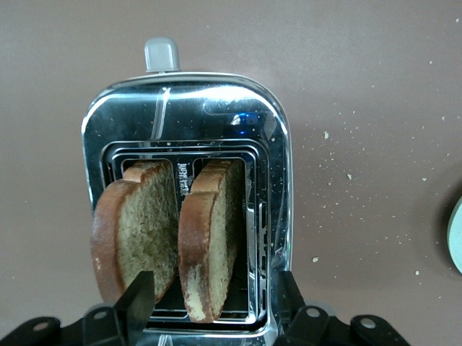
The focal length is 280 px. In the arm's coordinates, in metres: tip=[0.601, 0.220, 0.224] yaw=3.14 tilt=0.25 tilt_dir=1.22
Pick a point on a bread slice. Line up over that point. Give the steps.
Bread slice: pixel (135, 223)
Going straight down, the gripper lands at: (219, 266)
Error right in the image ≈ -0.055 m
Error up in the image ≈ 0.024 m
Image right, in the arm's axes = (cos(yaw), sin(yaw)) = (cos(3.14), sin(3.14)) = (-1.000, 0.002)
Image up, in the arm's axes = (-sin(yaw), cos(yaw)) = (-0.002, -1.000)
Move = error right * image right + error up * image up = -0.055 * (-1.000, 0.002) + 0.024 * (-0.002, -1.000) = (0.055, -0.024) m
Goal = tip + move = (0.601, 0.220) + (0.055, -0.024) = (0.656, 0.196) m
Length of the move = sqrt(0.055^2 + (-0.024)^2) = 0.060 m
Lined up before moving (within 0.02 m)? 0.060 >= 0.02, so no
